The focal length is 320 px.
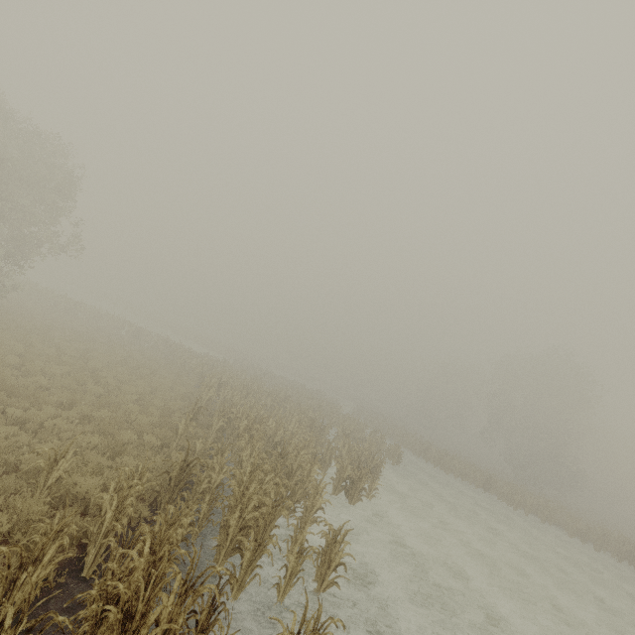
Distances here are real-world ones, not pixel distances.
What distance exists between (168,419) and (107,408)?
7.27 ft

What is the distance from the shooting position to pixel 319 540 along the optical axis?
33.5ft

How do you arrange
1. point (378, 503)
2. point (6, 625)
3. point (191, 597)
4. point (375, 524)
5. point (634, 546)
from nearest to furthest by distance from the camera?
1. point (6, 625)
2. point (191, 597)
3. point (375, 524)
4. point (378, 503)
5. point (634, 546)

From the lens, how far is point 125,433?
34.8 feet

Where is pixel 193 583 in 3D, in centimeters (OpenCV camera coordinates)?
(-176, 381, 454)

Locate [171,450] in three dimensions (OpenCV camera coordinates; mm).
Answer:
(-5060, 4614, 10977)

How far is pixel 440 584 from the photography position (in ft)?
35.2

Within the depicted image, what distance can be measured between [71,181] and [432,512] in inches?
1236

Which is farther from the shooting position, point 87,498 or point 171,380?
point 171,380

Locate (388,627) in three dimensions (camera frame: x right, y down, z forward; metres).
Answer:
(1.72, 7.54, 7.72)

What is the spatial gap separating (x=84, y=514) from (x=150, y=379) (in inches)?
486

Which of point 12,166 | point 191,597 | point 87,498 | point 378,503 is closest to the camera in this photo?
point 191,597

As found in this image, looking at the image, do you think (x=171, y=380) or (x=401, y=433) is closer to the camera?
(x=171, y=380)

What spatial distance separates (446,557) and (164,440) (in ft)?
40.2

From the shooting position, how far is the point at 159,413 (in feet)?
45.4

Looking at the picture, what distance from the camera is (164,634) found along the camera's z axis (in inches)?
173

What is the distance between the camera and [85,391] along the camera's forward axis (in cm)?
1342

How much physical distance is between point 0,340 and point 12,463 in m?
11.0

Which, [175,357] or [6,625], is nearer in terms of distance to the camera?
[6,625]
